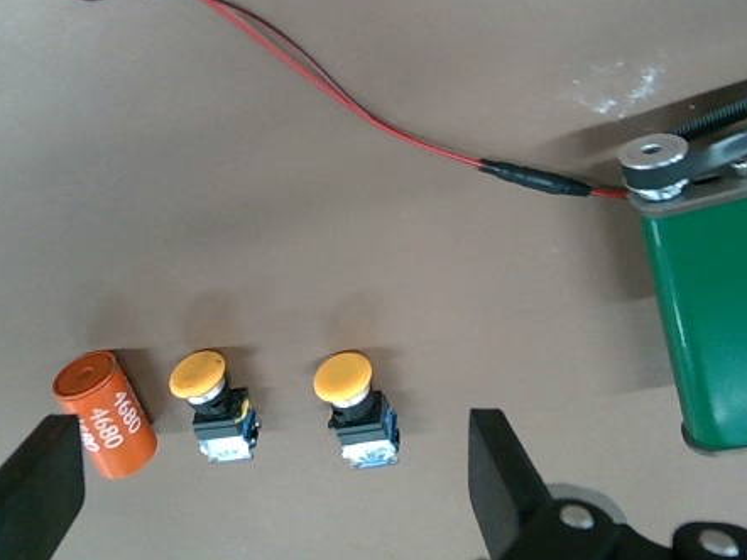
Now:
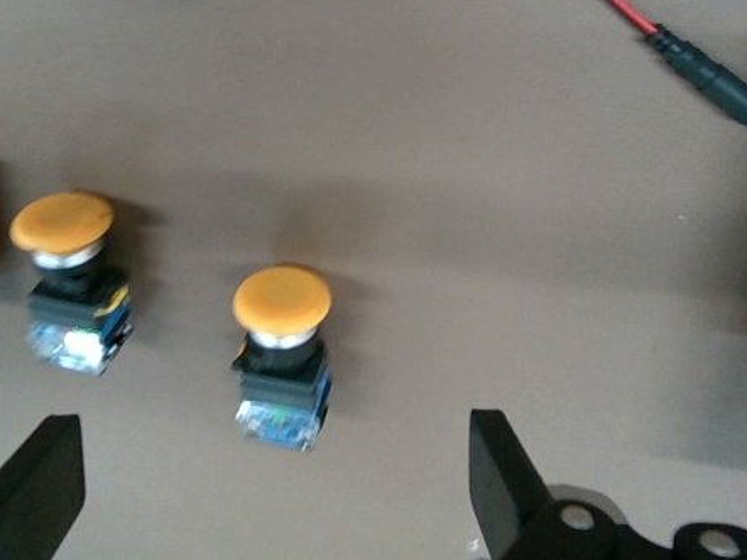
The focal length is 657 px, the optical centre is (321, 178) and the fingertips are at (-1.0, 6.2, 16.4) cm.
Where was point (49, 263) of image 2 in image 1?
[198, 401]
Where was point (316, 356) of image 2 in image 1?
[377, 402]
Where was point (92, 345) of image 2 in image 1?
[240, 442]
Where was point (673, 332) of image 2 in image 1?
[587, 314]
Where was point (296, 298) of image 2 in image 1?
[350, 372]
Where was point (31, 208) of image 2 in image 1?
[176, 371]
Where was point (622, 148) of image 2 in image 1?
[499, 225]
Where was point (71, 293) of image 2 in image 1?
[217, 414]
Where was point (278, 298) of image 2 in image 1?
[339, 376]
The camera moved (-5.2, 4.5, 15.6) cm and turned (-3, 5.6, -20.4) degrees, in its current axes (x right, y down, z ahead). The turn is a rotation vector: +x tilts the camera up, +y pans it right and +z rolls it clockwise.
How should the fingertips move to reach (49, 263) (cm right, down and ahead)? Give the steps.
Same point in image 1: (198, 401)
Lens distortion: small
Without the rotation = (198, 401) rotated by (3, -5.6, 20.4) degrees = (68, 301)
Disparity in y = 301 - 263 = 38 px
Pixels from centre = 301 - 178 = 123 px
Depth = (focal length · move down - pixels from centre · move ahead) / disparity = (657 · 4.5 - 123 · 15.6) / 38 = (2956.5 - 1918.8) / 38 = 1037.7 / 38 = 27.3 cm
Right of the camera = (x - centre x) · depth / focal length = (49 - 321) · 27.3 / 657 = -11.3 cm
Down from the camera = (y - centre y) · depth / focal length = (263 - 178) · 27.3 / 657 = 3.5 cm
Offset = (right, down, depth) - fingertips = (-11.3, 3.5, 27.3) - (-1.0, 6.2, 16.4) = (-10.3, -2.7, 10.9) cm
Would closing now pinch that exact spot? no
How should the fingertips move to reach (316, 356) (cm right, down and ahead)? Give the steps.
Same point in image 1: (377, 402)
Lens distortion: small
Without the rotation = (377, 402) rotated by (3, -5.6, 20.4) degrees = (239, 359)
Disparity in x = 239 - 316 = -77 px
Pixels from centre = 239 - 321 = -82 px
Depth = (focal length · move right - pixels from centre · move ahead) / disparity = (657 · (-5.2) - (-82) · 15.6) / (-77) = (-3416.4 - (-1279.2)) / (-77) = -2137.2 / (-77) = 27.8 cm
Right of the camera = (x - centre x) · depth / focal length = (316 - 321) · 27.8 / 657 = -0.2 cm
Down from the camera = (y - centre y) · depth / focal length = (356 - 178) · 27.8 / 657 = 7.5 cm
Offset = (right, down, depth) - fingertips = (-0.2, 7.5, 27.8) - (-1.0, 6.2, 16.4) = (0.8, 1.3, 11.4) cm
Would closing now pinch that exact spot? no
